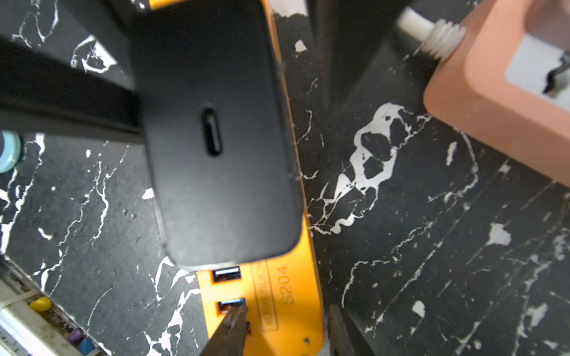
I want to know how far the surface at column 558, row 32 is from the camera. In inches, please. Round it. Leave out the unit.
3
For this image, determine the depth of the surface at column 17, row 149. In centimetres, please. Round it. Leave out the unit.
14
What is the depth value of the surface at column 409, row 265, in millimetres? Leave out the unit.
116
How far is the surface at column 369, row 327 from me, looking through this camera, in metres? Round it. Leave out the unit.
0.12
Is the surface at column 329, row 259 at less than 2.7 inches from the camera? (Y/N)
N.
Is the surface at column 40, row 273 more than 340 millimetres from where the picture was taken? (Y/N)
N.
